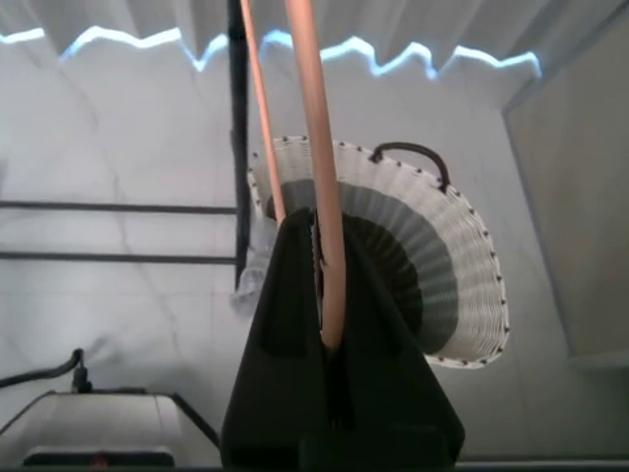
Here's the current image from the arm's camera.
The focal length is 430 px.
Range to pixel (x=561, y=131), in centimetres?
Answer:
Approximately 124.4 cm.
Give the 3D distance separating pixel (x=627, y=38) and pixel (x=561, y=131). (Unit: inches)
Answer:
It comes to 10.0 in.
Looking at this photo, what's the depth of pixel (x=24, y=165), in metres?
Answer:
It's about 1.130 m away.
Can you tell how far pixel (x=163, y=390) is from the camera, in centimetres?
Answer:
Approximately 101.4 cm.
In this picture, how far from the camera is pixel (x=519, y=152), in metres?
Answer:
Around 1.374 m.
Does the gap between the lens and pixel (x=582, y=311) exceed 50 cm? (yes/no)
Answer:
yes
